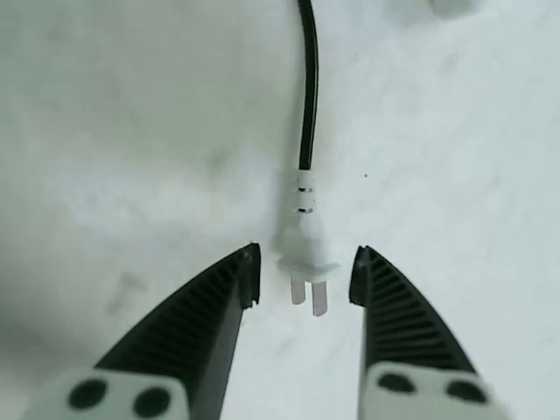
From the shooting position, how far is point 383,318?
96 mm

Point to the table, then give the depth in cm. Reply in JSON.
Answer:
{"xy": [131, 131], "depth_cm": 14.0}

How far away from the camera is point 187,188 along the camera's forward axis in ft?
0.486

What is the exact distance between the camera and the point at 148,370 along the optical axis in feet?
0.264

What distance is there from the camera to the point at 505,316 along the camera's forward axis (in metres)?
0.179

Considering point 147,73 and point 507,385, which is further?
point 507,385

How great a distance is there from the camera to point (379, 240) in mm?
161

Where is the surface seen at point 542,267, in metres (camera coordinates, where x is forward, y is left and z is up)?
(0.172, -0.110, -0.025)

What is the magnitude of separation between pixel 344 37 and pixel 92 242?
4.70 inches

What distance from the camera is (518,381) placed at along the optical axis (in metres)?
0.191

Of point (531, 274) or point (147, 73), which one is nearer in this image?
point (147, 73)

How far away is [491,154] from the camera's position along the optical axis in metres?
0.153

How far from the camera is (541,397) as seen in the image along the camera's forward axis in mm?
195

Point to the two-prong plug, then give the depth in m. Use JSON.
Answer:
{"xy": [305, 241], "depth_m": 0.157}

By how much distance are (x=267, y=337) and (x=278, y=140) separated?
8.4 cm

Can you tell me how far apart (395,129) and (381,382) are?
99 millimetres

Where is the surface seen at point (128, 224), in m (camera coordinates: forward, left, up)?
(0.150, 0.061, -0.005)

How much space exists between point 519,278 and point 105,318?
176 millimetres

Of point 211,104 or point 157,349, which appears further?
point 211,104
